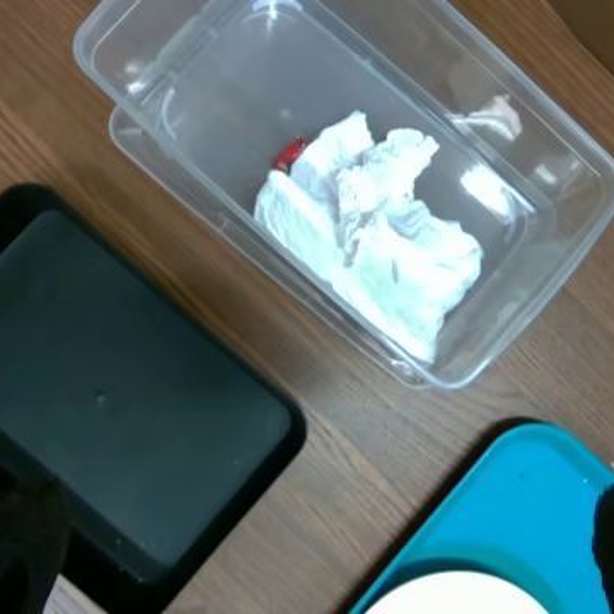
Q: How far should the hand move laterally to line up with the round white plate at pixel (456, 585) (millimetres)? Answer in a sentence.
A: Measured sideways from the fingers, the position of the round white plate is 92 mm right.
Q: How far must the jaws travel forward to reach the level of the round white plate (millimetres)? Answer in a sentence.
A: Only counting the approach direction, the round white plate is forward of the fingertip plane by 211 mm.
Q: up or down in the picture so the gripper points at the round white plate
Answer in a sentence.
A: Pointing the TCP at the round white plate means moving it in the image down.
